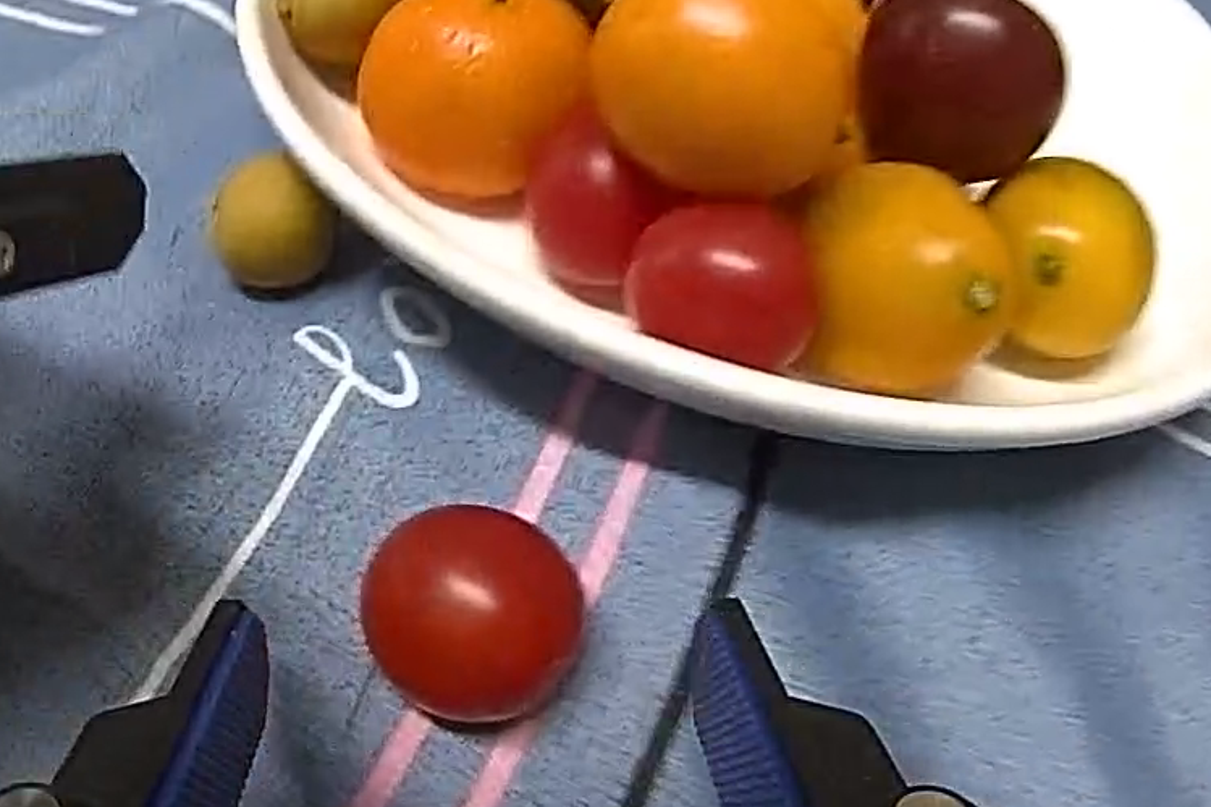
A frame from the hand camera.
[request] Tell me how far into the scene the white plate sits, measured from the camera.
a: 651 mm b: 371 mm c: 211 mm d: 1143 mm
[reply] c
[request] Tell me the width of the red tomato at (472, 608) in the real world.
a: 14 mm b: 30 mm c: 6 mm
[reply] b
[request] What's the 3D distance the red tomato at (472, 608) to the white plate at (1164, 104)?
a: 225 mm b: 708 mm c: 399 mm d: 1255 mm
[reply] a
